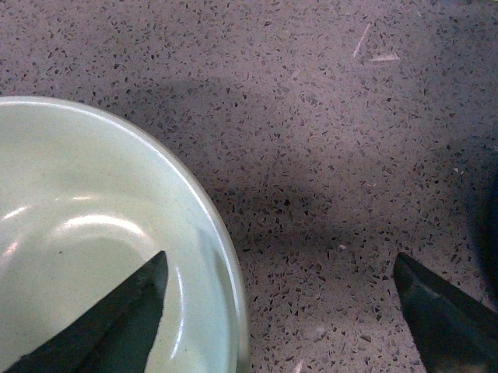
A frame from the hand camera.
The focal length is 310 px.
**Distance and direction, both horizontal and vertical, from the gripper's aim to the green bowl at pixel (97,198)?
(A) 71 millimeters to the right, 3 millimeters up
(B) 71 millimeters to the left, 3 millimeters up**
B

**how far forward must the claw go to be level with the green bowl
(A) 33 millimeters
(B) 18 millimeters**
A

